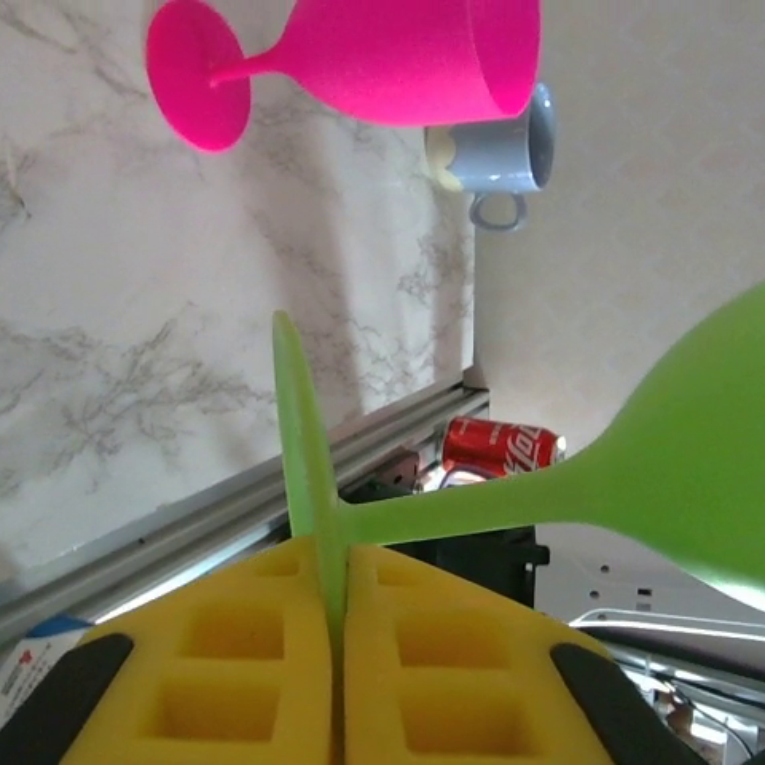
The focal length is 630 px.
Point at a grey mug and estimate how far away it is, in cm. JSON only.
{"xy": [504, 155], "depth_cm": 51.4}
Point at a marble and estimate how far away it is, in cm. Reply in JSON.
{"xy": [58, 282], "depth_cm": 27.0}
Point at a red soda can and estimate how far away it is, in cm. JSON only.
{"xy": [490, 447], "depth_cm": 61.0}
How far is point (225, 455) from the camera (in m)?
0.370
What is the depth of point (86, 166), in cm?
27.6
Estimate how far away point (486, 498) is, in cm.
10.9
